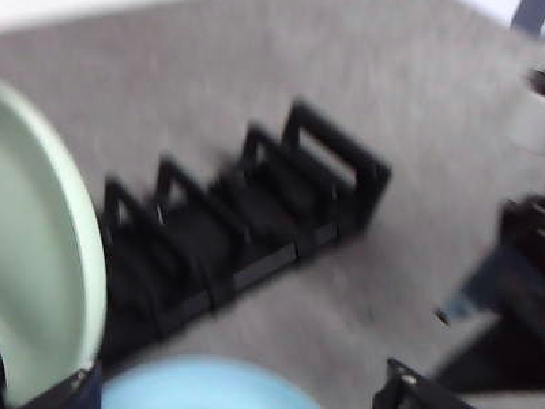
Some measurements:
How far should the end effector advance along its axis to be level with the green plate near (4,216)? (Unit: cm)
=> 26.0 cm.
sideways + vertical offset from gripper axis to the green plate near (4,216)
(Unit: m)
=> 0.150 m left; 0.041 m down.
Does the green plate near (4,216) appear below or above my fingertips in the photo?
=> Above.
